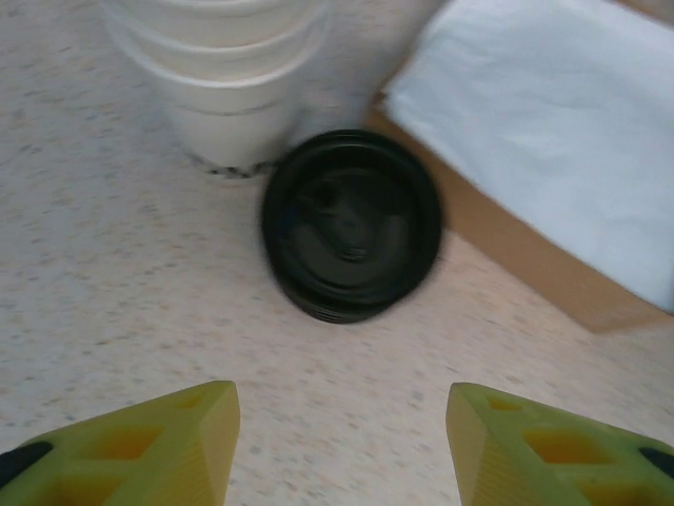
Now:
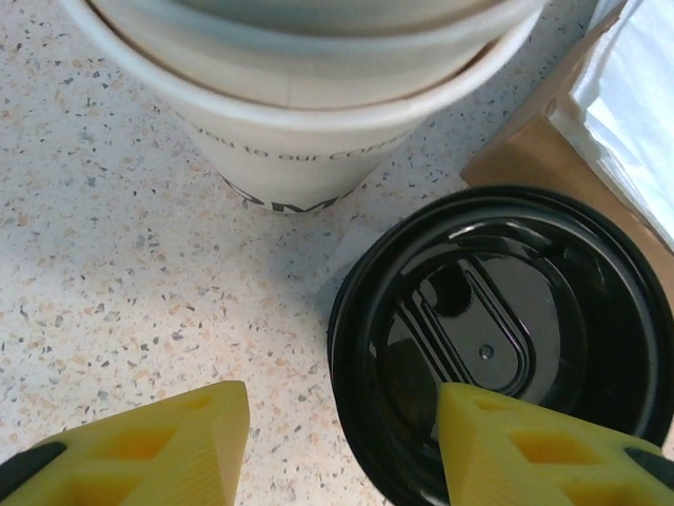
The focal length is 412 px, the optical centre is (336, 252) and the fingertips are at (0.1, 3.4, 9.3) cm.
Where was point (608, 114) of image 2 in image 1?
[410, 99]
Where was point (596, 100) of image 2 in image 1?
[404, 93]
